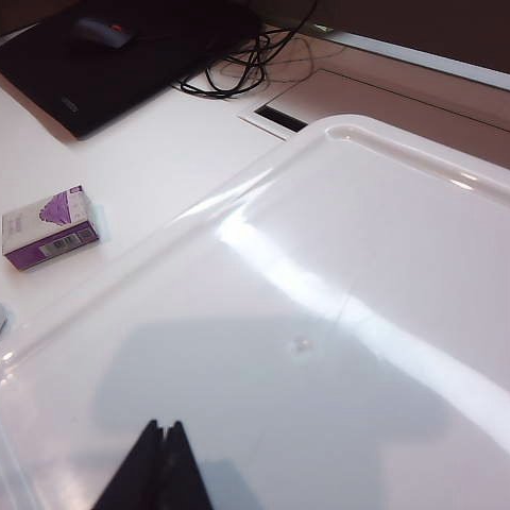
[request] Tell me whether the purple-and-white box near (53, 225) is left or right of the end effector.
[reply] To center on the purple-and-white box near (53, 225), the arm must translate left.
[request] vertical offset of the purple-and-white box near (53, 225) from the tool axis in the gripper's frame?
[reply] The up/down move of the end effector in its own frame that lines it up with the purple-and-white box near (53, 225) is 11.0 centimetres down.
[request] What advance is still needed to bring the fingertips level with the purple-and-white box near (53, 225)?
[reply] In the pointing direction, the distance still to close between the jaws and the purple-and-white box near (53, 225) is 29.1 centimetres.
